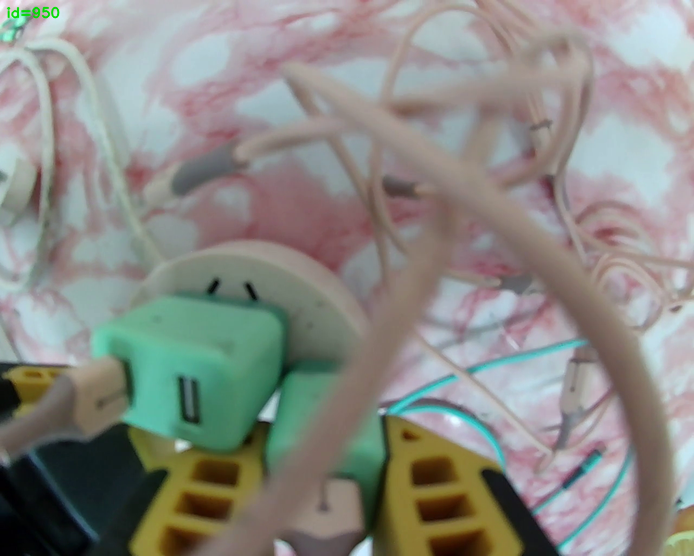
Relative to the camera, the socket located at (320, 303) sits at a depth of 11 cm.
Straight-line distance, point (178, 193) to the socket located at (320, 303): 8 cm.
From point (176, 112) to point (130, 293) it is 8 cm.
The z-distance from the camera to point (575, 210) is 14 cm.
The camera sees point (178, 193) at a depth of 14 cm.
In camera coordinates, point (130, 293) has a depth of 15 cm.
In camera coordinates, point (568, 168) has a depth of 13 cm.
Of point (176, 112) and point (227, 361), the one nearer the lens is point (227, 361).
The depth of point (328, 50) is 13 cm.
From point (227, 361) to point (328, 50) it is 13 cm.
